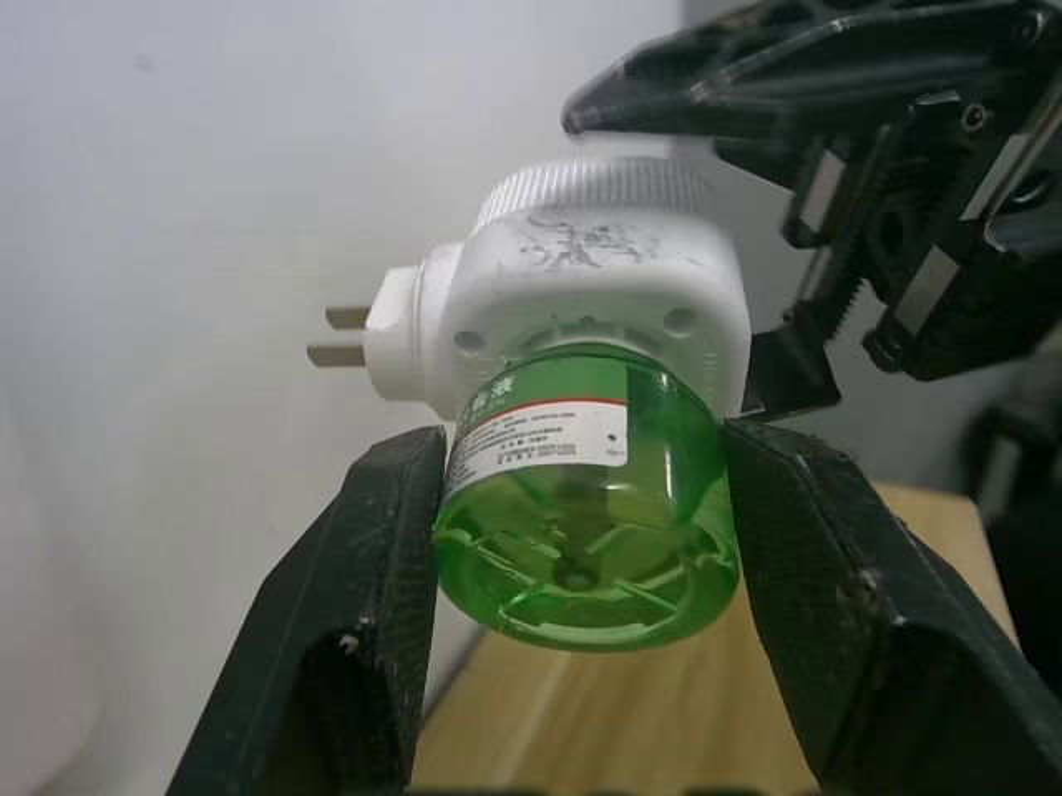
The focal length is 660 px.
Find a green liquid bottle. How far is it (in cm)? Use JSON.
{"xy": [584, 499], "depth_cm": 7.8}
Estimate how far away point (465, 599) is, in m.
0.089
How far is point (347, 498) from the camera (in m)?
0.075
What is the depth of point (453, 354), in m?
0.104
